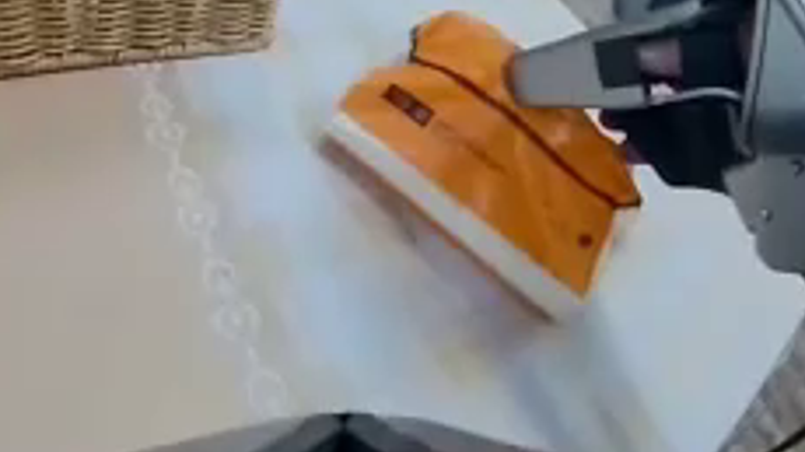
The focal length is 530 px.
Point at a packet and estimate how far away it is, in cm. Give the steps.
Location: (488, 162)
Opposite edges: (389, 68), (608, 243)
Size in pixels = sqrt((608 - 389)^2 + (243 - 68)^2) = 280 px
Actual size ≈ 13.7 cm
Depth = focal length * actual size / size in pixels = 530 * 13.7 / 280 = 25.9 cm
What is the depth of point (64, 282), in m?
0.190
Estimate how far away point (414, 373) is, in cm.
21.6
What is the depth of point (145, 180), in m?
0.233
